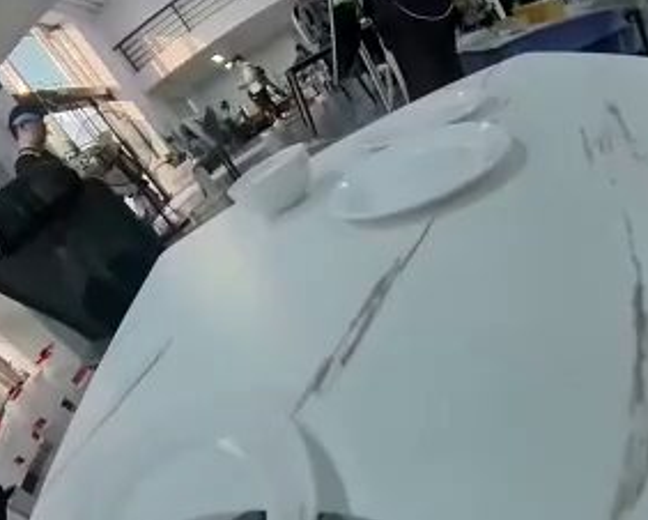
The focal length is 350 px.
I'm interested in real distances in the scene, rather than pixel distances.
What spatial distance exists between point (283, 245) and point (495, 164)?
179 mm

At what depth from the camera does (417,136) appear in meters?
0.339

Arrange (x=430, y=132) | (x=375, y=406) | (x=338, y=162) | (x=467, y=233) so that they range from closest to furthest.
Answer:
(x=375, y=406) < (x=467, y=233) < (x=430, y=132) < (x=338, y=162)

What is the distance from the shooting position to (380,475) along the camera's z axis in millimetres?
101

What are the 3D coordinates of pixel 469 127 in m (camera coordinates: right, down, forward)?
(0.127, -0.119, 0.300)

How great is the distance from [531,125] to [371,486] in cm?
30.7

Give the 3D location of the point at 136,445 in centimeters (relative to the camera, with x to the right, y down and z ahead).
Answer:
(-11.7, 11.0, 17.5)

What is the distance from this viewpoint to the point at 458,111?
39.9cm

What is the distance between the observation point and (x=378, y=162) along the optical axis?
1.130 ft

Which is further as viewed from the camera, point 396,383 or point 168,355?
point 168,355

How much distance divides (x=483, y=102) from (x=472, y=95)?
0.051 meters

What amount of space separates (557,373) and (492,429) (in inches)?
1.18

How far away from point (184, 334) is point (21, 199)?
1.003 meters

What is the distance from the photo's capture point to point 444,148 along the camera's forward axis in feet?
0.985

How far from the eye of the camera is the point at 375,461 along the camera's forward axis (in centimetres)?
10.7

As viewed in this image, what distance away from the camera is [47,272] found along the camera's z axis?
851 mm

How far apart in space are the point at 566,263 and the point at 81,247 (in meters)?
1.192

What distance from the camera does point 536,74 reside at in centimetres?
39.9

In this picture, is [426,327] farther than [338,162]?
No

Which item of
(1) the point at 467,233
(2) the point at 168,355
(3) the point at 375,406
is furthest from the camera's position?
(2) the point at 168,355

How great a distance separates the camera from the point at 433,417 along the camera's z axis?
0.365ft

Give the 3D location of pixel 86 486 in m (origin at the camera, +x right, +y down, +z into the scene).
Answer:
(-0.157, 0.141, 0.164)

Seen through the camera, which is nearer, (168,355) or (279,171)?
(168,355)
